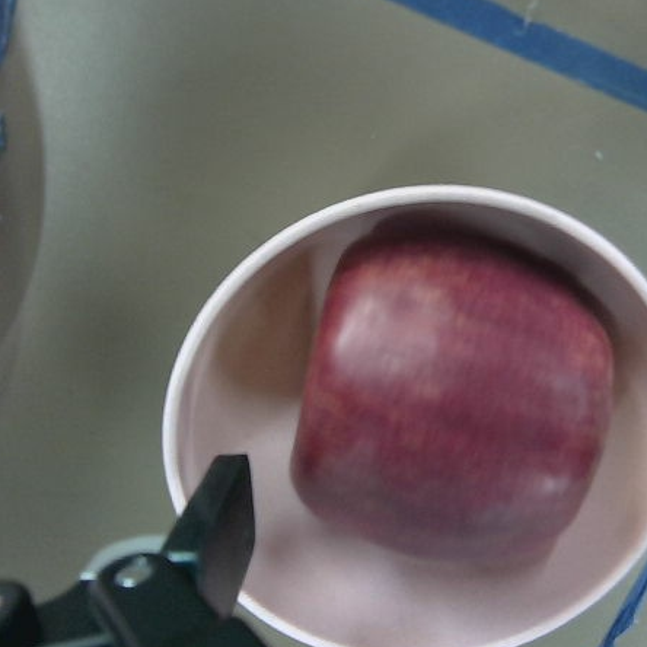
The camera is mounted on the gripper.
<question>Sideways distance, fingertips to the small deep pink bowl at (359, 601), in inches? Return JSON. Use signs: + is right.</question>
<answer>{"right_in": -0.9}</answer>
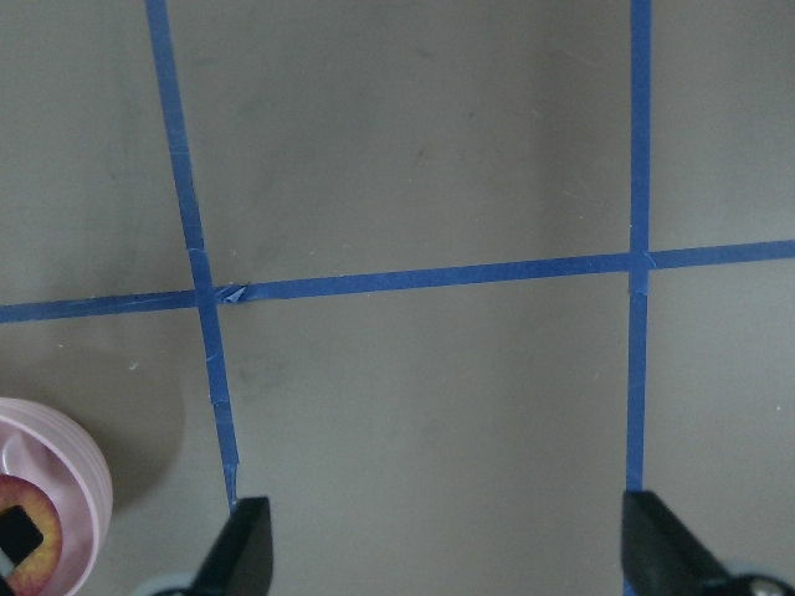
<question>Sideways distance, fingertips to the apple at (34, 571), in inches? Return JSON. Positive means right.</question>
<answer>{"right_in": -7.3}</answer>
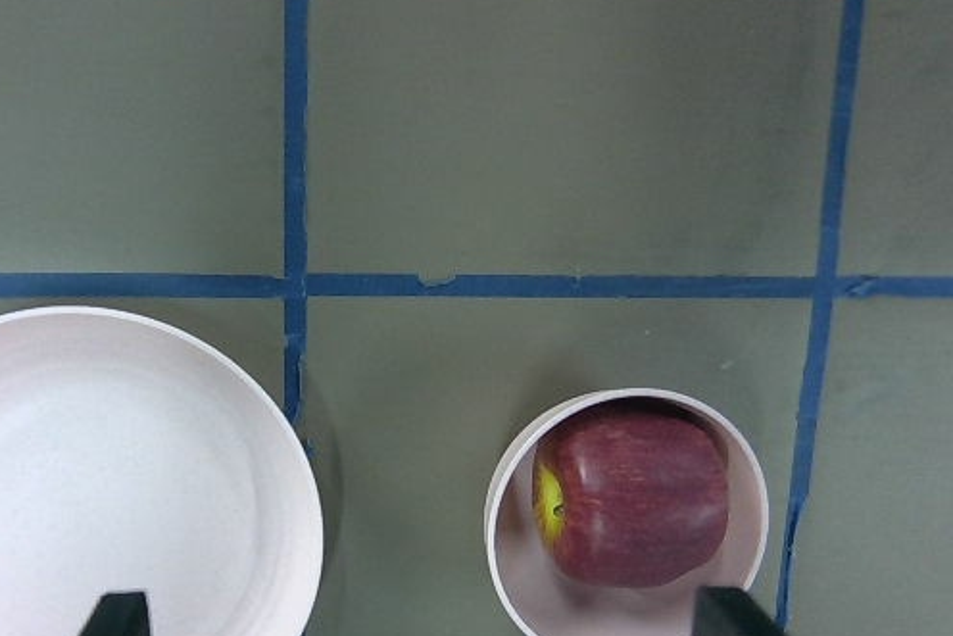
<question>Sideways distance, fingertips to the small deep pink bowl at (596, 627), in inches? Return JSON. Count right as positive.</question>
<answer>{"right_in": 3.6}</answer>
